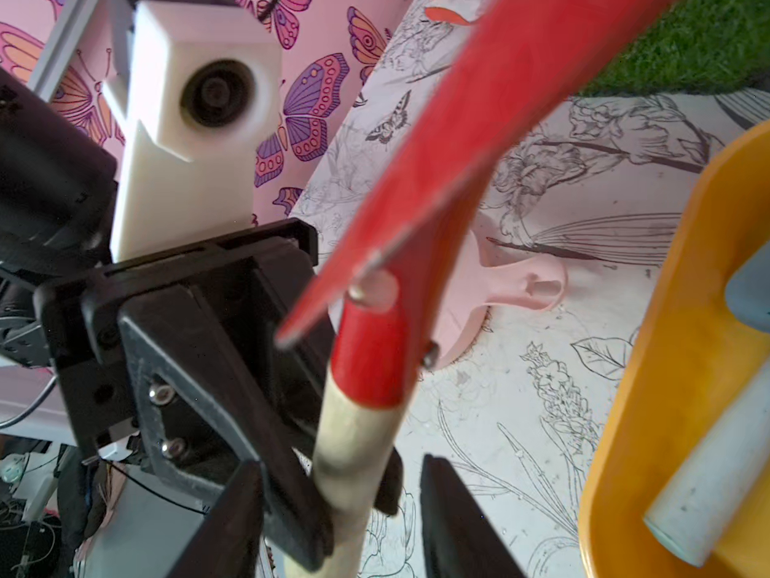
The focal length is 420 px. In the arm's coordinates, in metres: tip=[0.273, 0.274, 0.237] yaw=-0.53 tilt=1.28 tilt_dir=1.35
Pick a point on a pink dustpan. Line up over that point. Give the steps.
Pink dustpan: at (509, 295)
Going straight down, the gripper lands at: (345, 484)
Gap right in the picture ≈ -0.025 m, ignoring height (the point only appears right of the landing spot because of the viewpoint)
Gap up in the picture ≈ 0.148 m
Picture right, in the arm's axes = (cos(yaw), sin(yaw)) = (cos(-0.53), sin(-0.53)) = (0.863, -0.506)
Picture up, in the arm's axes = (-sin(yaw), cos(yaw)) = (0.506, 0.863)
Move = gap right × picture right + gap up × picture up = -0.025 × (0.863, -0.506) + 0.148 × (0.506, 0.863) = (0.053, 0.140) m
New position = tip + move = (0.273, 0.274) + (0.053, 0.140) = (0.326, 0.414) m
Distance to move = √(0.053² + 0.140²) = 0.150 m
Lined up to begin with (within 0.02 m)? 0.150 ≥ 0.02, so no
